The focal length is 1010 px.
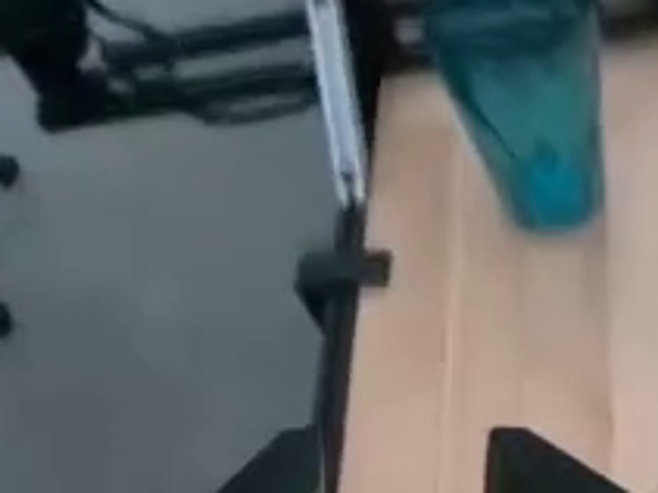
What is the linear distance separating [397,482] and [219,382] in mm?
1039

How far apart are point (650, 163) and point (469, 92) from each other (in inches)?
5.75

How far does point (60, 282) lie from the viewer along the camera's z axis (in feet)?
5.87

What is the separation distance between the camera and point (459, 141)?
26.61 inches

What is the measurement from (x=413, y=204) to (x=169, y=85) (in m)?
0.20

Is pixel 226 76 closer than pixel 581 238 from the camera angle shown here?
No

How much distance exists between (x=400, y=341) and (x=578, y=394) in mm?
111

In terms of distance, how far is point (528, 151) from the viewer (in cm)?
56.4

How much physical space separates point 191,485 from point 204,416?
0.365ft

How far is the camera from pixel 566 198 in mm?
592

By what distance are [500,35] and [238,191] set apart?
4.255 ft

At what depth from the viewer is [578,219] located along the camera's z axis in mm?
607

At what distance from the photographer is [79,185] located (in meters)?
1.91

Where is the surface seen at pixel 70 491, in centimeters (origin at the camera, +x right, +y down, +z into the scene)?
(-39.7, 37.6, 153.0)

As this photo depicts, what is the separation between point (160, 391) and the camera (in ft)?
5.21

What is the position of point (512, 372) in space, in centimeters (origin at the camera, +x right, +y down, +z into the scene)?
(10.3, 7.1, 56.5)

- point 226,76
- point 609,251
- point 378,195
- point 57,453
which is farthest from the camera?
point 57,453

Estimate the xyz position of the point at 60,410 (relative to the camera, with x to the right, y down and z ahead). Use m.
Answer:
(-0.435, 0.267, 1.626)

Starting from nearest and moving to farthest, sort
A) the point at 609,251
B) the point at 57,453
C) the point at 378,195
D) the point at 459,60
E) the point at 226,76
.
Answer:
the point at 459,60
the point at 609,251
the point at 378,195
the point at 226,76
the point at 57,453

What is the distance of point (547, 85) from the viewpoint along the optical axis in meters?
0.53

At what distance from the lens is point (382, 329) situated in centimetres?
61.1

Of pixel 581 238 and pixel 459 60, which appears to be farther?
pixel 581 238
